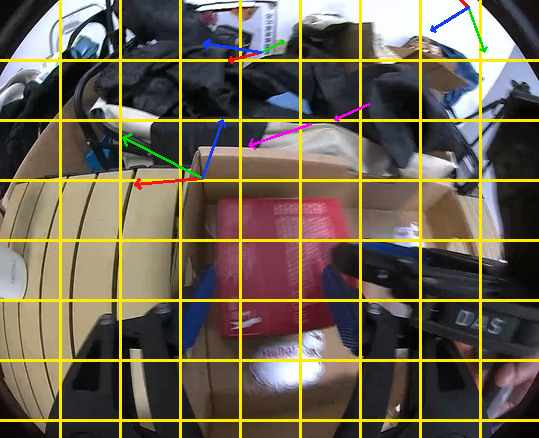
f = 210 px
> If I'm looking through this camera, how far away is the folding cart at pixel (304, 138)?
Its depth is about 0.255 m.
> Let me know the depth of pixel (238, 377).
Roughly 0.124 m from the viewpoint.
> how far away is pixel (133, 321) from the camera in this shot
Close to 0.064 m.
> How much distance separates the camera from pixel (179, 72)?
0.218 m or so.
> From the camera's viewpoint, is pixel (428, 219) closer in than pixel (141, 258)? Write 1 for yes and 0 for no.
0
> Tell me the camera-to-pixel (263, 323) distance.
Somewhere near 0.114 m.
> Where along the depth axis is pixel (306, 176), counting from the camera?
Depth: 0.159 m.
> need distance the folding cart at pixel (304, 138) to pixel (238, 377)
My estimate is 0.270 m.
